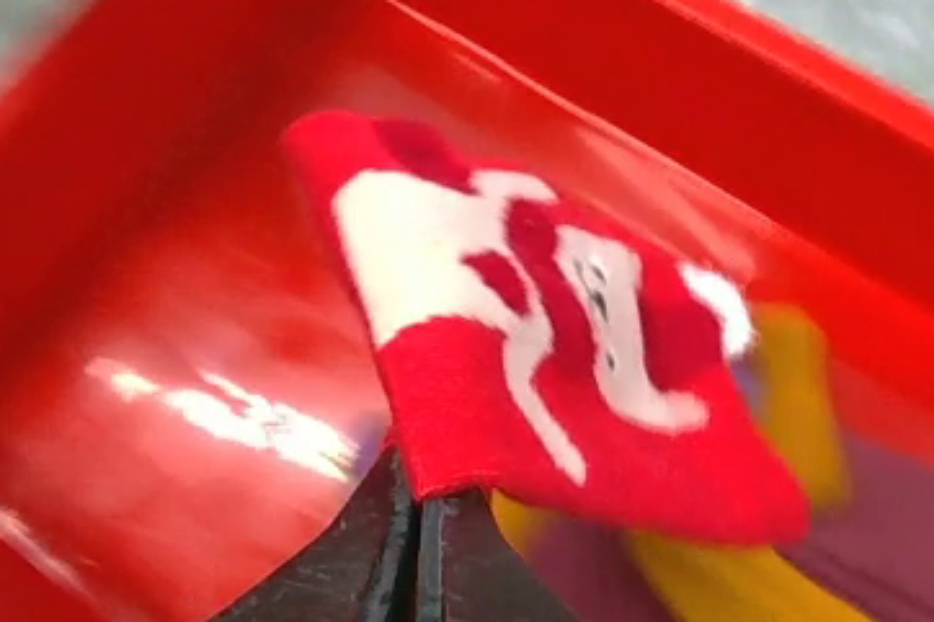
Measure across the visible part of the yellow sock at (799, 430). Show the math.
Real size ≈ 6.8 cm
Opposite edges: (778, 305), (812, 506)
Size in the image = √((812 − 778)² + (506 − 305)²) = 204 px
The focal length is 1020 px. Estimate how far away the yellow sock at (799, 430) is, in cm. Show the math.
Depth = focal length × real size / size in the image = 1020 × 6.8 / 204 = 34.0 cm
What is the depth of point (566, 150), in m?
0.393
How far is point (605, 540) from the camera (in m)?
0.321
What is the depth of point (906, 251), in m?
0.342
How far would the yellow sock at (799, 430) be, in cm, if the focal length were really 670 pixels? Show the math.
Depth = focal length × real size / size in the image = 670 × 6.8 / 204 = 22.3 cm
